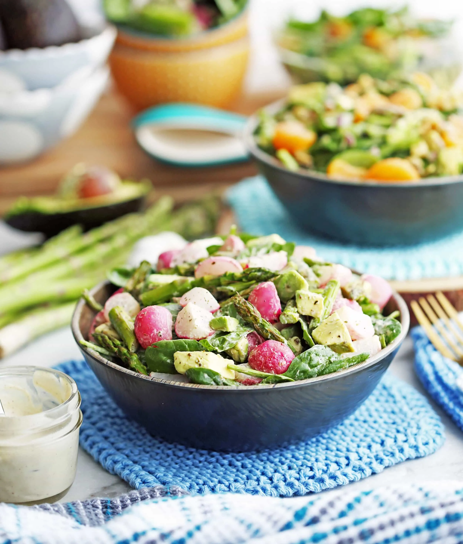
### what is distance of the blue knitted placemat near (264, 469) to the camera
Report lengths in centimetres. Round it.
Roughly 58 centimetres.

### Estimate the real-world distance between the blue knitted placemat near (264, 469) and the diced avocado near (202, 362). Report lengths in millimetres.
Roughly 79 millimetres.

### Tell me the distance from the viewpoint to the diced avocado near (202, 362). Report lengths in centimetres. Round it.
Roughly 54 centimetres.

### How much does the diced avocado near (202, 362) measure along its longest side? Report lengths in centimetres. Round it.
Roughly 3 centimetres.

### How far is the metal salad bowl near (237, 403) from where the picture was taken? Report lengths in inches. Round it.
Roughly 21 inches.

